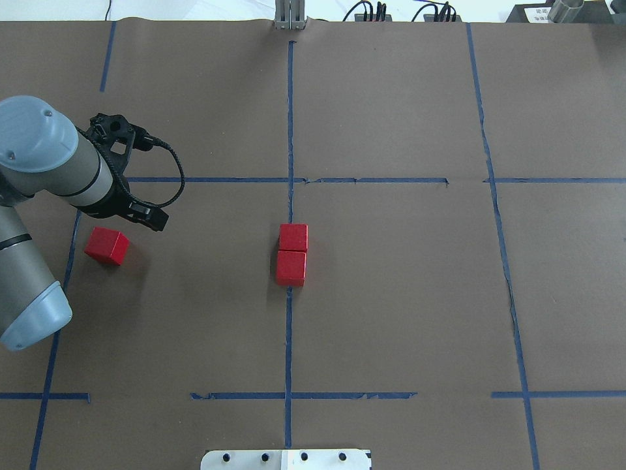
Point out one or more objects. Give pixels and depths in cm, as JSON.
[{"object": "metal cup", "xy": [562, 11], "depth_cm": 107.7}, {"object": "aluminium frame post", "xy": [289, 14], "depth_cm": 99.2}]
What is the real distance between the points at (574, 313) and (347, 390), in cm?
42.7
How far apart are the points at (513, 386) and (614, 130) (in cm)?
57.8
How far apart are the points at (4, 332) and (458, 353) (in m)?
0.67
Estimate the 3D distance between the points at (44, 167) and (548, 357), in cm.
80.8
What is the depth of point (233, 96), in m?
0.97
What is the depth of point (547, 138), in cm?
93.4
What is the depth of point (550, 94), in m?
0.98
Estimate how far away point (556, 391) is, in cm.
76.3
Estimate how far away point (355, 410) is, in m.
0.75
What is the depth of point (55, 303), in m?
0.50
